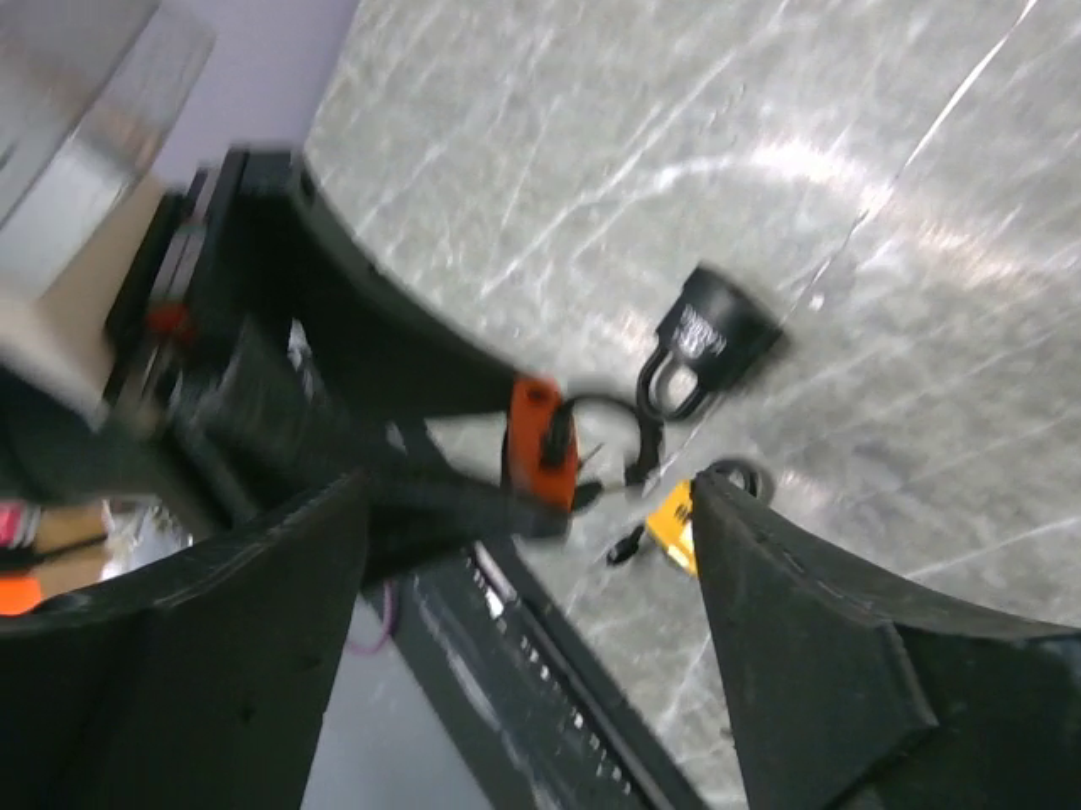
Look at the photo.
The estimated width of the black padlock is 5 cm.
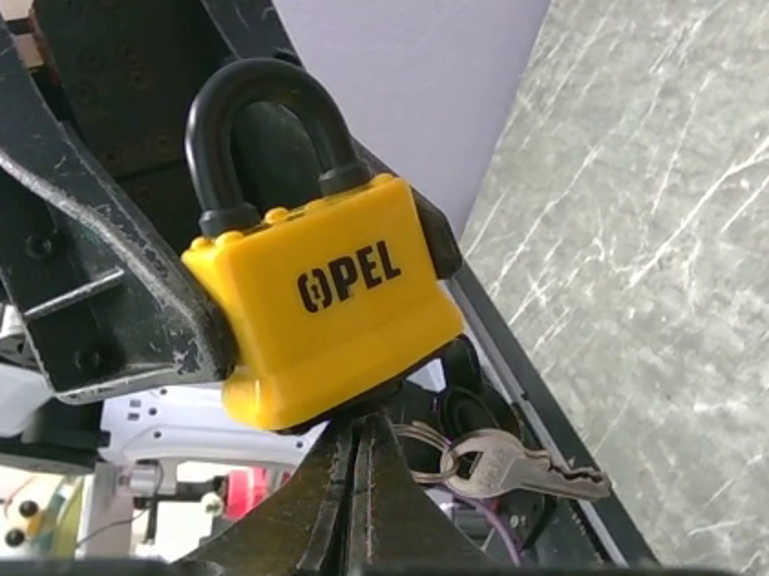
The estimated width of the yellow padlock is 4 cm.
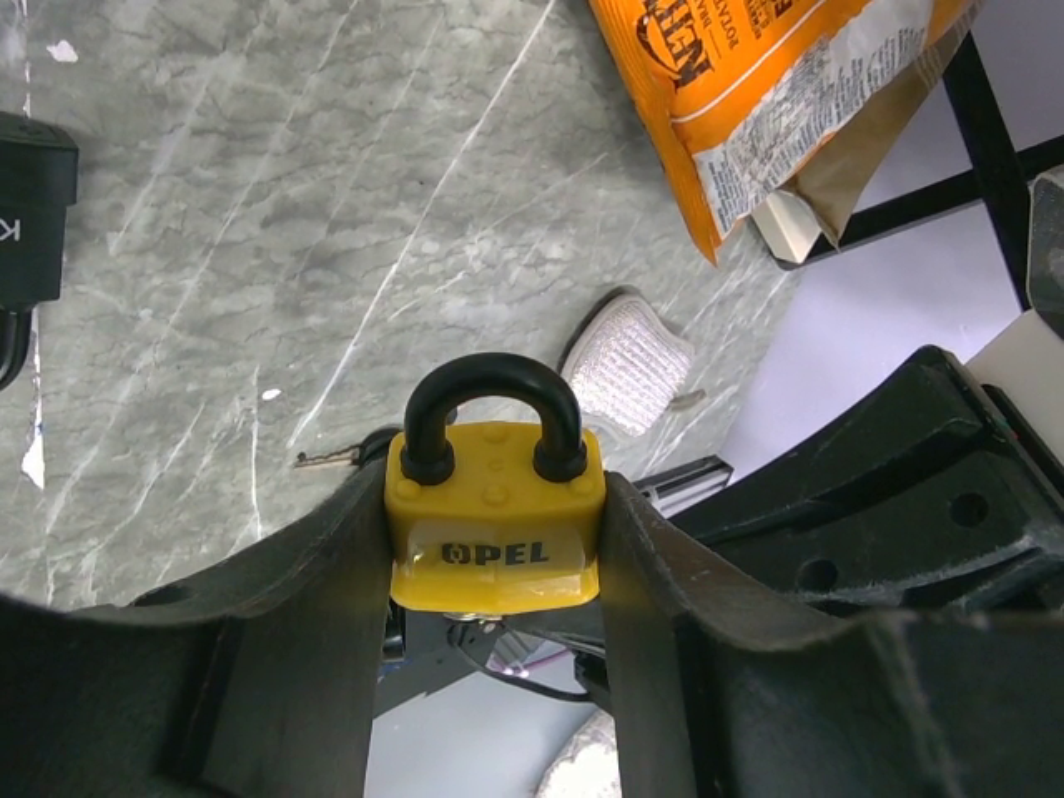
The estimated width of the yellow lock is 4 cm.
